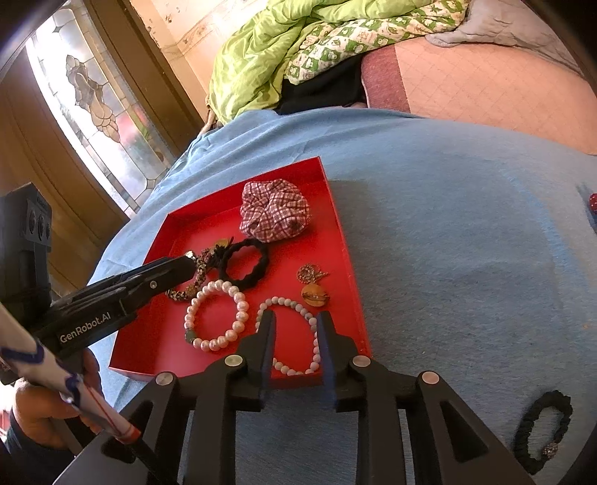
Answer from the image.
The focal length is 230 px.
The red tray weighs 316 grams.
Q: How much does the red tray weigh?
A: 316 grams
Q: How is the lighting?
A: The scene is evenly and fairly brightly lit, with light coming through a window at the upper left.
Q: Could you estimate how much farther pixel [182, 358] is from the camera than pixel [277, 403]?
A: 45 mm.
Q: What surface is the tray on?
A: It rests on a surface covered with a blue cloth.
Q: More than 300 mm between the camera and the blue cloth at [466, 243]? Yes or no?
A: No.
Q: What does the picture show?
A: Black grippers are near a red tray holding bracelets, a checked scrunchie and other small accessories, with bedding in the background.
